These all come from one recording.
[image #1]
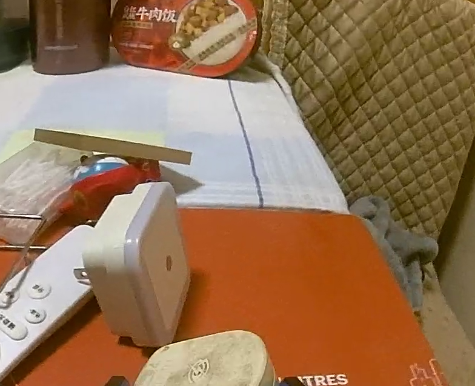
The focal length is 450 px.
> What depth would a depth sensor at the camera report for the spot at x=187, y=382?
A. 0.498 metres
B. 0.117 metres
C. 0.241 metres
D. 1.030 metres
B
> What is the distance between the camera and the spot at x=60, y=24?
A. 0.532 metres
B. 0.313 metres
A
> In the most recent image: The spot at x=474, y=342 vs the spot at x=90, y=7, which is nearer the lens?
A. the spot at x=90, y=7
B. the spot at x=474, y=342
A
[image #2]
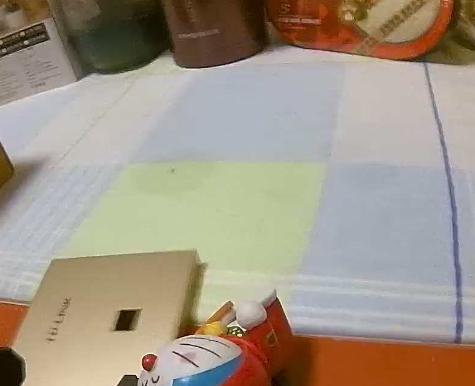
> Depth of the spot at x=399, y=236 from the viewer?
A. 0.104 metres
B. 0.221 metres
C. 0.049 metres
B
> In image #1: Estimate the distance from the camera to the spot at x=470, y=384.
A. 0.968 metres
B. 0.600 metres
B
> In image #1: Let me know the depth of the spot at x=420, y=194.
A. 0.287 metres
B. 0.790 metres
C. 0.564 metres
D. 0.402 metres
B
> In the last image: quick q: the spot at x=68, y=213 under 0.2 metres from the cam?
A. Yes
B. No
B
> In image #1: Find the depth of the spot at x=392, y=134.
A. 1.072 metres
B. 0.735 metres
B
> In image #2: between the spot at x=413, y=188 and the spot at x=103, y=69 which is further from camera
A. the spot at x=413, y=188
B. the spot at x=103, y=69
B
